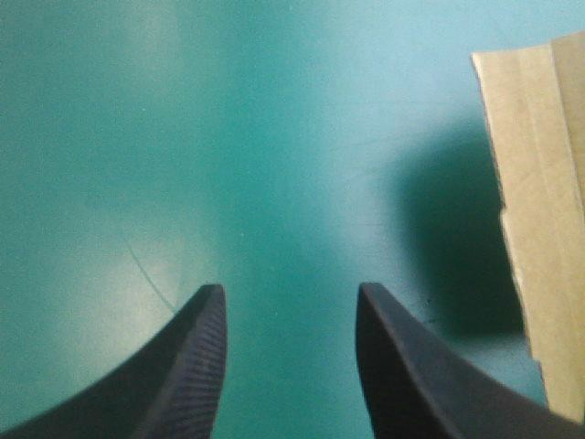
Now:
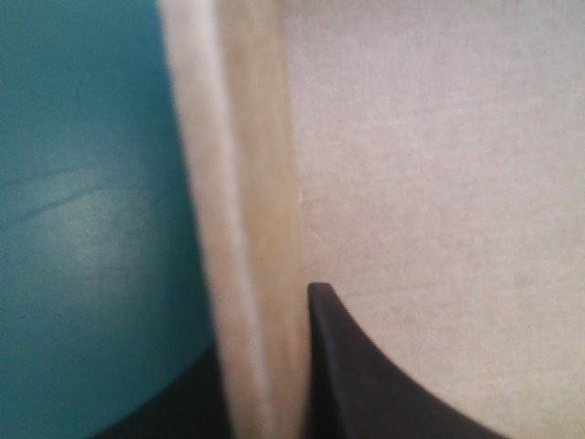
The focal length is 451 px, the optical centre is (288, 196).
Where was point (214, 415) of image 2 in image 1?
on the gripper
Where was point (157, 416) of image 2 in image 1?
on the gripper
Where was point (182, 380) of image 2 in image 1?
on the gripper
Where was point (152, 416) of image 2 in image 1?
on the gripper
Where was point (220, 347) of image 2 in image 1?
on the gripper
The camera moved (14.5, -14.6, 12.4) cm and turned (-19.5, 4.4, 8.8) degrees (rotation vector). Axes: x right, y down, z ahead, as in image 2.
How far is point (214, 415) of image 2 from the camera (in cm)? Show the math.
In image 1: it moves with the camera, so can't triangulate
Estimated depth ≈ 6.3 cm
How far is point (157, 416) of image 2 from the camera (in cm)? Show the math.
In image 1: it moves with the camera, so can't triangulate
Estimated depth ≈ 6.3 cm
